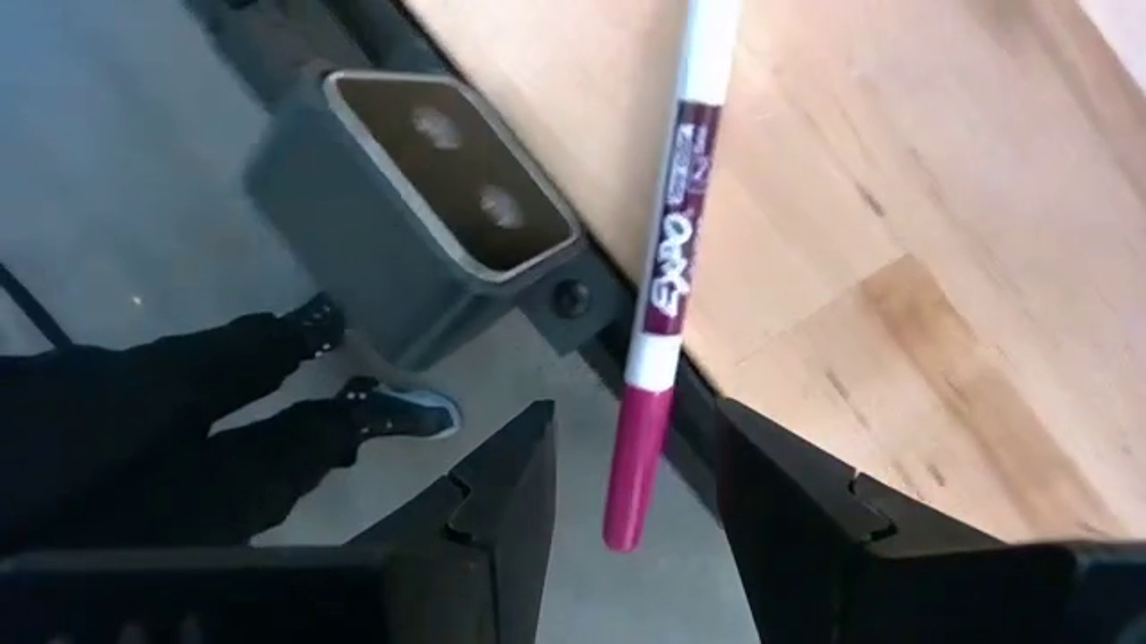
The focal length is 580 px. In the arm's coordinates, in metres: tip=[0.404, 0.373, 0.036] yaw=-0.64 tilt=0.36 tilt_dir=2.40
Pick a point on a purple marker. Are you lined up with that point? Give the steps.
Purple marker: at (667, 231)
Where the gripper would land: (662, 388)
Error right in the picture ≈ -0.001 m
Error up in the picture ≈ 0.033 m
Picture right, in the arm's axes = (cos(yaw), sin(yaw)) = (cos(-0.64), sin(-0.64)) = (0.802, -0.597)
Picture up, in the arm's axes = (-sin(yaw), cos(yaw)) = (0.597, 0.802)
Move = error right × picture right + error up × picture up = -0.001 × (0.802, -0.597) + 0.033 × (0.597, 0.802) = (0.019, 0.027) m
New position = tip + move = (0.404, 0.373) + (0.019, 0.027) = (0.423, 0.400) m
Length of the move = √(0.019² + 0.027²) = 0.033 m
Lined up (within 0.02 m)? 0.033 ≥ 0.02, so no
